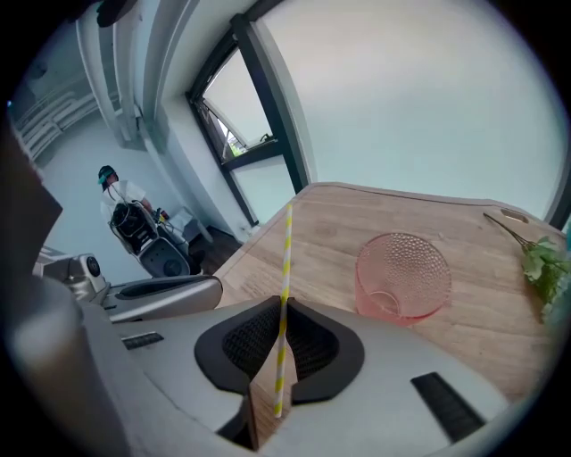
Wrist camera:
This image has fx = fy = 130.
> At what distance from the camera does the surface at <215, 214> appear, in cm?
154.0 centimetres from the camera.
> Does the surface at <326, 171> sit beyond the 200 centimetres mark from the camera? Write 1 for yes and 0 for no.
0
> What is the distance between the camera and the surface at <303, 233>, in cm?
Maybe 29.4 centimetres.
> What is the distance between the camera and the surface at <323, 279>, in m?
Estimated at 0.196 metres.
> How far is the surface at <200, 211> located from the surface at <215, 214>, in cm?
approx 50.4 centimetres
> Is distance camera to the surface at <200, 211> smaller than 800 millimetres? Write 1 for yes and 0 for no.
0
